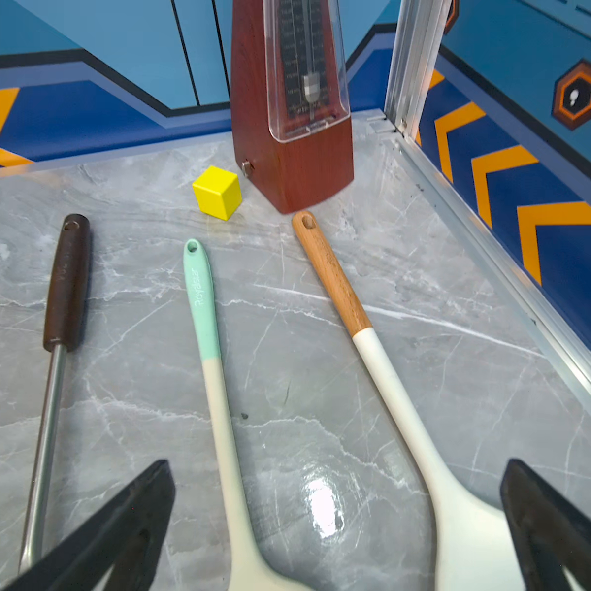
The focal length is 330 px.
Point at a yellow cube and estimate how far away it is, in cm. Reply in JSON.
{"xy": [216, 194], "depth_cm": 28.8}
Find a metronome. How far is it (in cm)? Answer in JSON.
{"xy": [292, 154], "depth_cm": 28.4}
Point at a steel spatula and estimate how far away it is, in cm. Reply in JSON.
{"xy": [49, 408], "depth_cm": 19.7}
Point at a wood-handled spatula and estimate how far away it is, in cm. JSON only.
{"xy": [386, 368], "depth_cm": 22.4}
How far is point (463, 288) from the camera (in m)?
0.28
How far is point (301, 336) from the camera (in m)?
0.25
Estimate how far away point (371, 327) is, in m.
0.24
